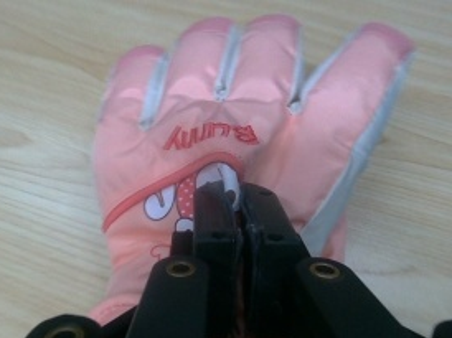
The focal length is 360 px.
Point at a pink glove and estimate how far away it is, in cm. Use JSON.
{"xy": [215, 114], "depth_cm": 13.3}
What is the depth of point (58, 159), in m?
0.168
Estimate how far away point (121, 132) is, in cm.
14.4
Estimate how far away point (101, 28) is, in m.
0.208
